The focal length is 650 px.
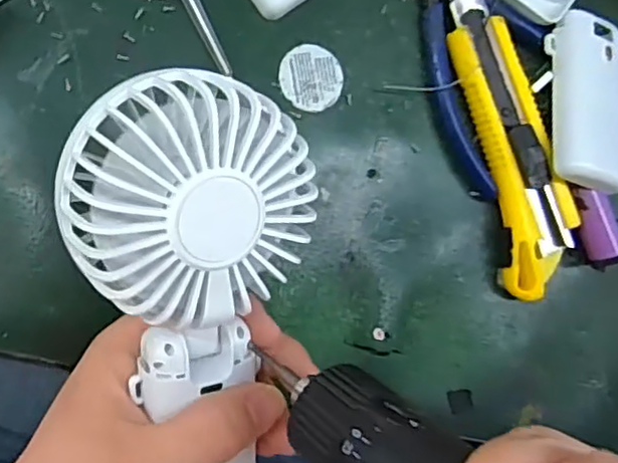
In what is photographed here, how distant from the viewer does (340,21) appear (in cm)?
33.7

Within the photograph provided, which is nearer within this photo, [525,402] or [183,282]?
[183,282]

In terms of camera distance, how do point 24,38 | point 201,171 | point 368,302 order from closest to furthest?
point 201,171 < point 24,38 < point 368,302

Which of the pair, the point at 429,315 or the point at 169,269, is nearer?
the point at 169,269

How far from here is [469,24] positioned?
13.54 inches

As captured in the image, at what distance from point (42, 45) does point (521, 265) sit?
0.853 feet

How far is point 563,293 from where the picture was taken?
371 mm

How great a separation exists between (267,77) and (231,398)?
16.3 centimetres

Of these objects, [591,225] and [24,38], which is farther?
[591,225]

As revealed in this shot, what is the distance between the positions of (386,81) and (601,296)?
0.16m

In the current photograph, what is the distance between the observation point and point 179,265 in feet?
0.67

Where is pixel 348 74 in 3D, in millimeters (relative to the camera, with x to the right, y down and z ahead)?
(19, -81, 337)

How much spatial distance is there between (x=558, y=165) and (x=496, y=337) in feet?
0.30

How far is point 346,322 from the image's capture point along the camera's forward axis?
13.24 inches

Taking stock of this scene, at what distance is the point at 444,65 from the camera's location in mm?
342

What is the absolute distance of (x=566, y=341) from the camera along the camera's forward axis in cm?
37.1

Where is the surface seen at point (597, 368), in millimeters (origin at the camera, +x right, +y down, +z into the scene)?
(149, 71, 375)

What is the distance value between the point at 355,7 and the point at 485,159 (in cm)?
10.4

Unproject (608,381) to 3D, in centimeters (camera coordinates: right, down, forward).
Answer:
(15.5, 7.8, 37.7)

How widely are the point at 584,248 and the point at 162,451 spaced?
24.5 cm

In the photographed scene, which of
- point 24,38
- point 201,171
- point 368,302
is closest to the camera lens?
point 201,171

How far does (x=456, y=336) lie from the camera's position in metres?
0.35

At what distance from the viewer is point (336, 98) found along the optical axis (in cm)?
33.5
